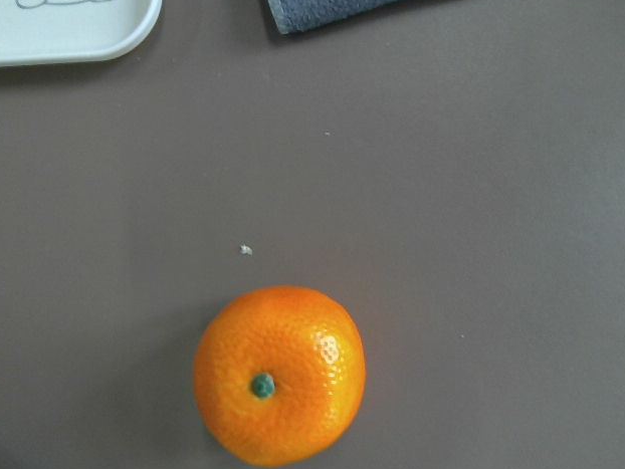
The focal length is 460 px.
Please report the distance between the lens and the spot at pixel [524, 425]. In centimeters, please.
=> The spot at pixel [524, 425] lies at roughly 21.6 cm from the camera.
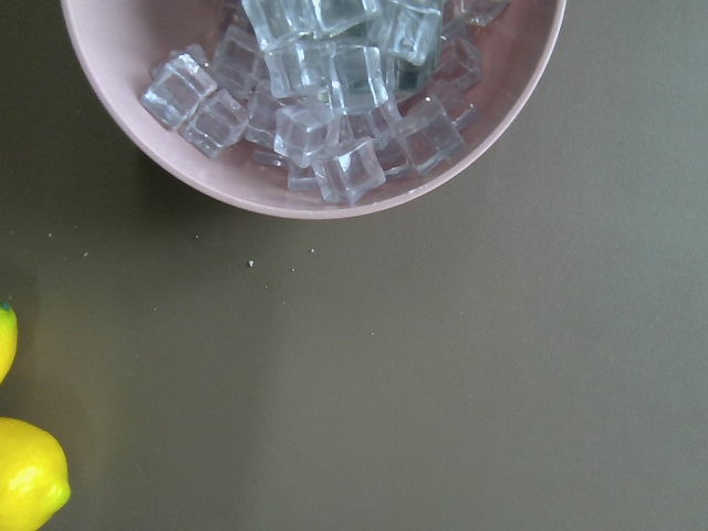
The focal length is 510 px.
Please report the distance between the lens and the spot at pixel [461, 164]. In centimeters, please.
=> The spot at pixel [461, 164] lies at roughly 20.6 cm from the camera.
